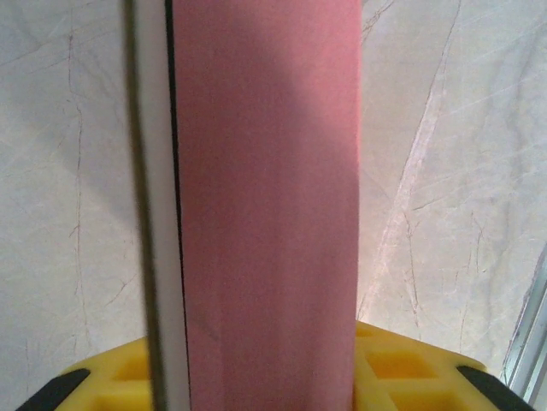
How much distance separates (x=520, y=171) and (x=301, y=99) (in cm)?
18.8

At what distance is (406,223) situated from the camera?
0.604ft

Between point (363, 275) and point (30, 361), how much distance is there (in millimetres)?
190

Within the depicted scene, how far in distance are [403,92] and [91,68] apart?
6.40 inches

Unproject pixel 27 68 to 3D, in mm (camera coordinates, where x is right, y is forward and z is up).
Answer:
(-122, 168, 70)

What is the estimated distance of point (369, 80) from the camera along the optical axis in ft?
0.58

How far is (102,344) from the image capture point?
18.4 cm

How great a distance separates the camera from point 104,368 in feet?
0.21

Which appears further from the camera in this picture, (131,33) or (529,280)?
(529,280)

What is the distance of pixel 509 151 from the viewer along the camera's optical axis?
182 mm

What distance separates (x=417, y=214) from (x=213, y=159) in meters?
0.16

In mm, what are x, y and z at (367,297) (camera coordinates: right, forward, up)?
(55, 187, -51)

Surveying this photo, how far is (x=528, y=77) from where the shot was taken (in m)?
0.18

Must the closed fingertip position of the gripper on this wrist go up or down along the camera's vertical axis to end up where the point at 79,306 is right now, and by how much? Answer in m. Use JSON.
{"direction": "down", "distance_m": 0.019}

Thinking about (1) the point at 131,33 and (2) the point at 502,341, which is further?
(2) the point at 502,341

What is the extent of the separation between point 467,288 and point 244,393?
0.18m

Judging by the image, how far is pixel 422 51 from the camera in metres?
0.17

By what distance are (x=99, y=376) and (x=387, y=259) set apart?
0.16 metres

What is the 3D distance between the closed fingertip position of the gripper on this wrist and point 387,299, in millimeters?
117

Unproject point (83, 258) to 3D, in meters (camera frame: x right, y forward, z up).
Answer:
(-0.099, 0.179, -0.028)

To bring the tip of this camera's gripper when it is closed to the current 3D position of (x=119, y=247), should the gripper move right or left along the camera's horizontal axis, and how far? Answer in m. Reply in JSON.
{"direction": "left", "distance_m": 0.081}

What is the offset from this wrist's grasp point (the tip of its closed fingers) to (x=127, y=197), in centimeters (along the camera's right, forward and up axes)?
(-7.5, 8.4, 4.0)

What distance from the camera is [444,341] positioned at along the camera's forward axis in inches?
7.55

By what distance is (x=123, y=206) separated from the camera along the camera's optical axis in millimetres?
177
